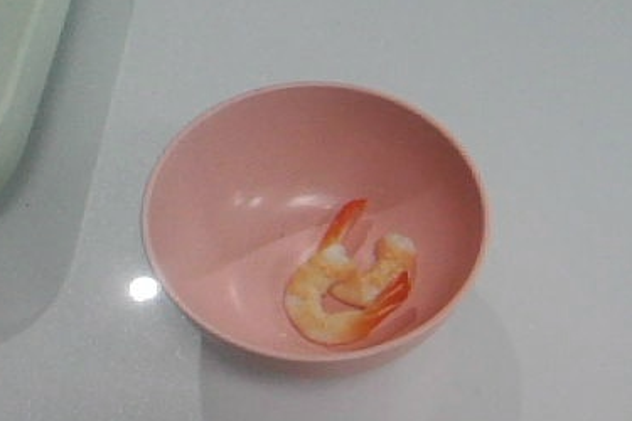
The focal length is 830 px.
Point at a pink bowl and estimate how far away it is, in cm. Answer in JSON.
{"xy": [251, 181], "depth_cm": 36.4}
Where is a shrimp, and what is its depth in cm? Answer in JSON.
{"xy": [331, 265], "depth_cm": 35.6}
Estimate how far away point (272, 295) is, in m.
0.36
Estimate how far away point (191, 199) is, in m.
0.34
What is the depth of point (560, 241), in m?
0.39
